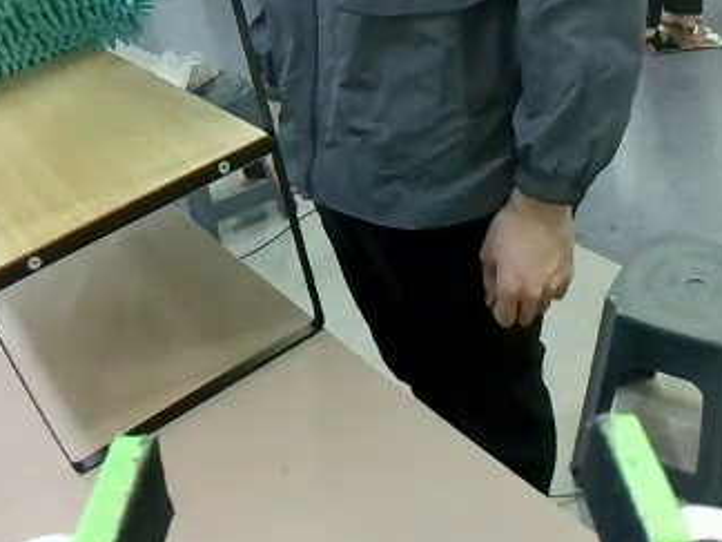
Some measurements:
the duster near (23, 23) distance from lens (inches): 28.2
the point at (65, 271) depth value (inches): 28.2
the point at (230, 277) vs the point at (328, 418) closest: point at (328, 418)
the point at (112, 217) distance from viewpoint (inches): 17.9
depth at the point at (248, 353) (inches): 23.0
depth of the point at (90, 50) (inches): 29.9
